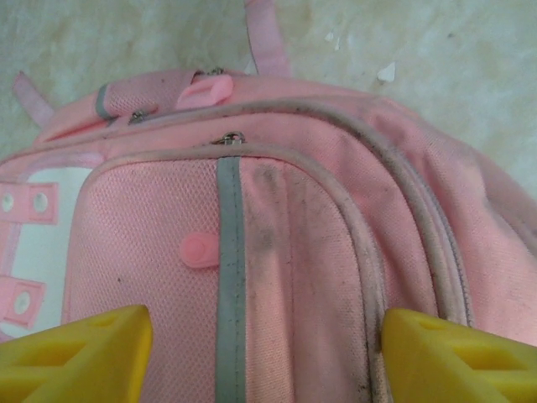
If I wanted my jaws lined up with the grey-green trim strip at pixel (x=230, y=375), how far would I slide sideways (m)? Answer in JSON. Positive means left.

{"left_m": 0.012}

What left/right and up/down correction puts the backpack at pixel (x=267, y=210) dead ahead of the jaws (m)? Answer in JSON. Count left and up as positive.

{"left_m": 0.000, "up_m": 0.017}

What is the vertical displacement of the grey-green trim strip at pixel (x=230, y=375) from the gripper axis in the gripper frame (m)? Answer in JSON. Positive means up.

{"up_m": -0.026}

